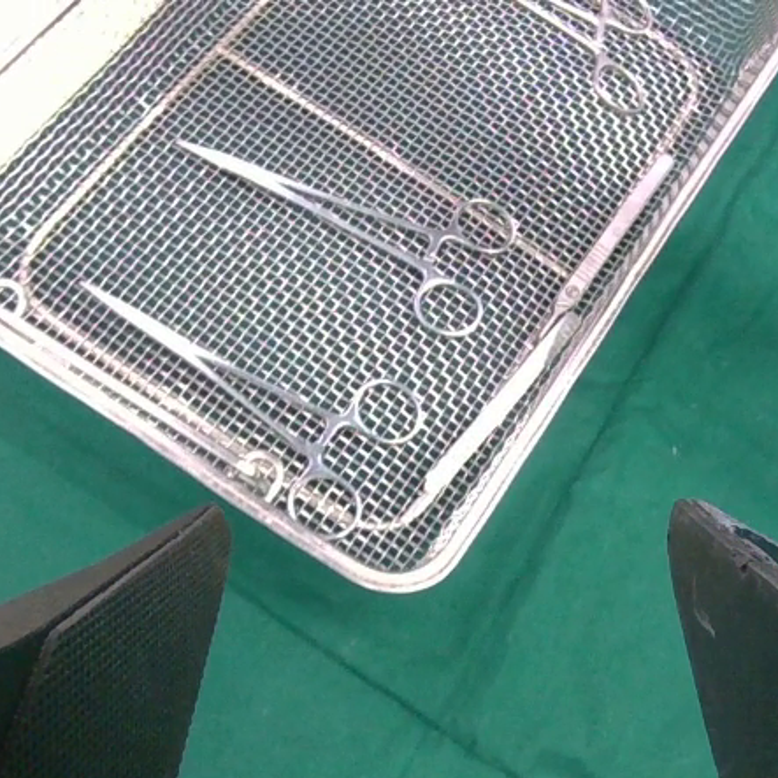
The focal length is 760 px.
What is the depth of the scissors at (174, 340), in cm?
33.1
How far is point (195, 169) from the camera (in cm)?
35.7
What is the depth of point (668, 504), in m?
0.34
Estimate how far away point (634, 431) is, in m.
0.35
